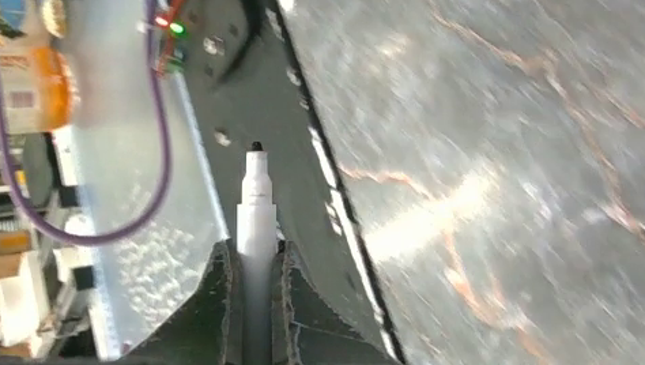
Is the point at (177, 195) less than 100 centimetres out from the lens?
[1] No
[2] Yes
2
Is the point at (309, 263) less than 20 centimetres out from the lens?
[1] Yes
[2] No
2
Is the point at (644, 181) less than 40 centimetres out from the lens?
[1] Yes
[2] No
1
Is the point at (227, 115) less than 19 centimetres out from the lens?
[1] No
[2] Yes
1
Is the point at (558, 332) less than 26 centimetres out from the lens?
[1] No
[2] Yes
2
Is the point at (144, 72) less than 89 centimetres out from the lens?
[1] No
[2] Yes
2
